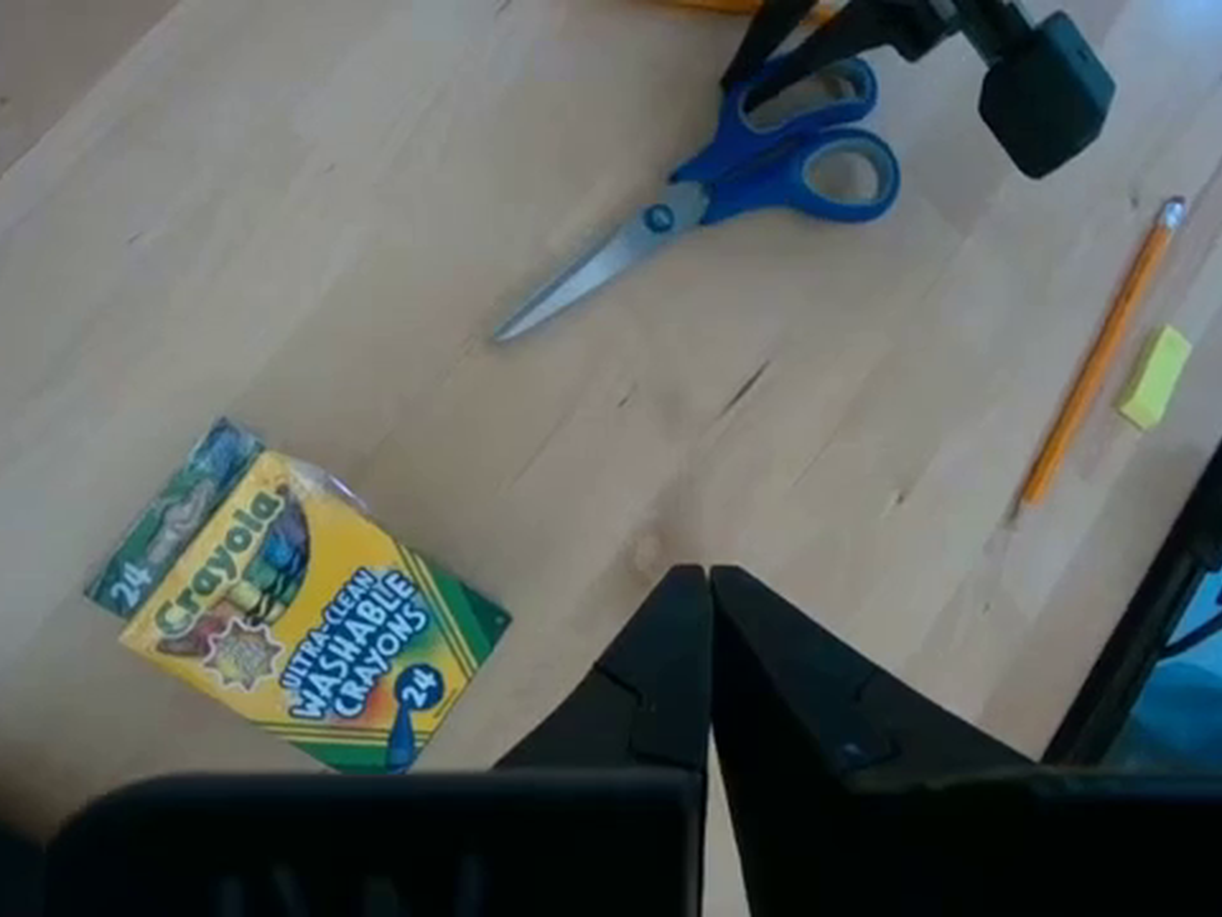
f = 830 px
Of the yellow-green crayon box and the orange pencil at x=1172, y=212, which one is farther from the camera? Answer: the orange pencil
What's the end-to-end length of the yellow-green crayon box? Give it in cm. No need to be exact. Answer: 12 centimetres
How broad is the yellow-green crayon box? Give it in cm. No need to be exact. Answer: 7 centimetres
